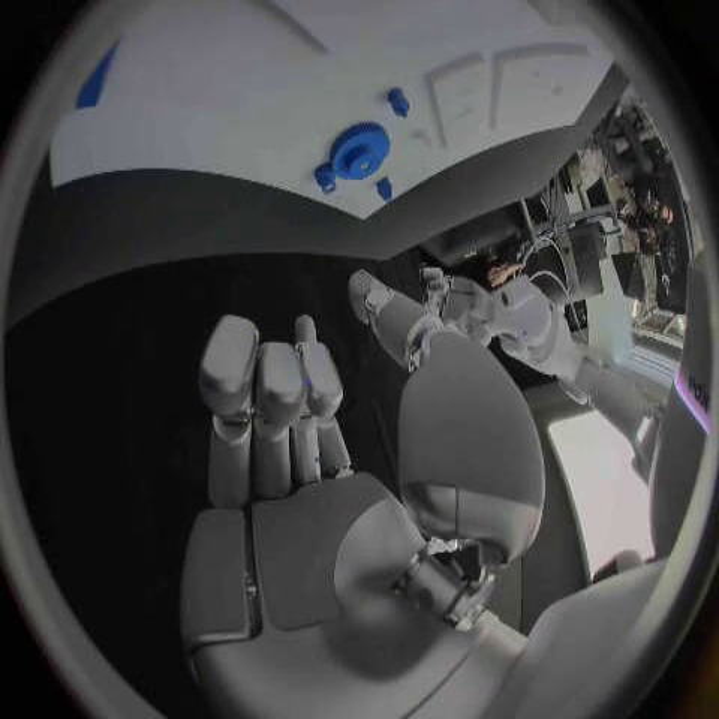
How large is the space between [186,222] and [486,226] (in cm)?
159.1

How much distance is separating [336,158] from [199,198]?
13.1 cm

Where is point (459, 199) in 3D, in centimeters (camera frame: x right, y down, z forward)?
(25.2, -30.5, 38.8)

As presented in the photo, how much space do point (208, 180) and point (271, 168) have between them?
0.057 m

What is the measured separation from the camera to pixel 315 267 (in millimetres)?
928

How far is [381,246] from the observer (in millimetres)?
589

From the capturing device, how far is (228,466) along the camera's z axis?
71 millimetres

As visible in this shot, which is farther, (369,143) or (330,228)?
(330,228)

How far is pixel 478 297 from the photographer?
0.291 metres

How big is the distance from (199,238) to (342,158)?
0.591ft

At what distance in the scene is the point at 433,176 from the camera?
264mm

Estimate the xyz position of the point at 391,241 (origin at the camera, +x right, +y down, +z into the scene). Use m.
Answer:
(0.119, -0.293, 0.584)

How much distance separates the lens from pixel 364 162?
15.7 cm

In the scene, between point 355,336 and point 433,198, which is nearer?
point 433,198

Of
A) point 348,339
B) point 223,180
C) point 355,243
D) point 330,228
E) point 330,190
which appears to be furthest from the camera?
point 348,339

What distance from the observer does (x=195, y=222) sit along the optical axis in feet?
0.514

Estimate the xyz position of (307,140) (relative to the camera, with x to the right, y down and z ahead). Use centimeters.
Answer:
(-3.9, -14.9, 13.1)

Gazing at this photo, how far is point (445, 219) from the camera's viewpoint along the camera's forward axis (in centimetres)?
51.9

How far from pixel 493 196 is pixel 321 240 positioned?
0.470 metres

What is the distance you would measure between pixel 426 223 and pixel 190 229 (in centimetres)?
55.3

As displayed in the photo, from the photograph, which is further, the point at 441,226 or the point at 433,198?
the point at 441,226

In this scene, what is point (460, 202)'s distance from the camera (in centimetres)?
40.9

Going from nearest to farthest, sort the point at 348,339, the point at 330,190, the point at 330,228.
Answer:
the point at 330,190, the point at 330,228, the point at 348,339
